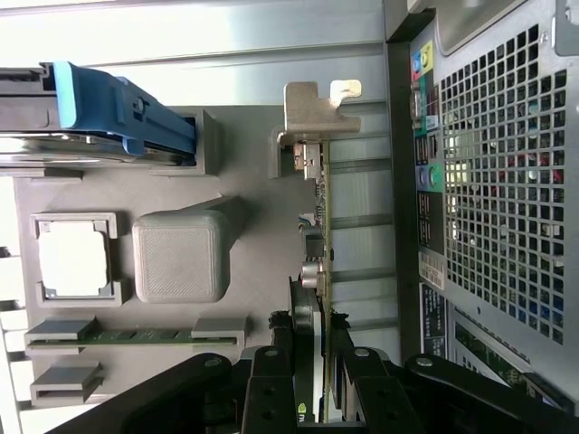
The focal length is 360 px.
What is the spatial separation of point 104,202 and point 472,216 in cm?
23.0

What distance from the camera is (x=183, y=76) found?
0.244 meters

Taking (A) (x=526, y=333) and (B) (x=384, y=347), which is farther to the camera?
(B) (x=384, y=347)

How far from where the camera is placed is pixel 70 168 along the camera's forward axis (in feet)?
0.755

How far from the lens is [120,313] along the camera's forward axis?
0.255 m

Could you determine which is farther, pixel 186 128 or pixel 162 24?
pixel 162 24

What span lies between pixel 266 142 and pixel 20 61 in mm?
177

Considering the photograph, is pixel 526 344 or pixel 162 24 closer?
pixel 526 344

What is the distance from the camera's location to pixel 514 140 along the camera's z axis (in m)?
0.137

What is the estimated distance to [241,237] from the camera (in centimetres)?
25.2

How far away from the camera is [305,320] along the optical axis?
137mm

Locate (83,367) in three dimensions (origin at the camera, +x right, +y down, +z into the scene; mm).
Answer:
(-149, 106, 256)

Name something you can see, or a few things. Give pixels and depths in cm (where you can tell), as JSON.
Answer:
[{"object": "gpu", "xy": [318, 226]}, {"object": "holder tray", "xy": [244, 181], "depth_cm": 24.7}]

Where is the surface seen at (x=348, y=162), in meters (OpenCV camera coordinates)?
(0.043, -0.042, 0.253)

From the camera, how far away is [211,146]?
222mm

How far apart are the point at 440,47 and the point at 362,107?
67 millimetres

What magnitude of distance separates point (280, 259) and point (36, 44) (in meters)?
0.222

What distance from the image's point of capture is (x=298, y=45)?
0.794ft
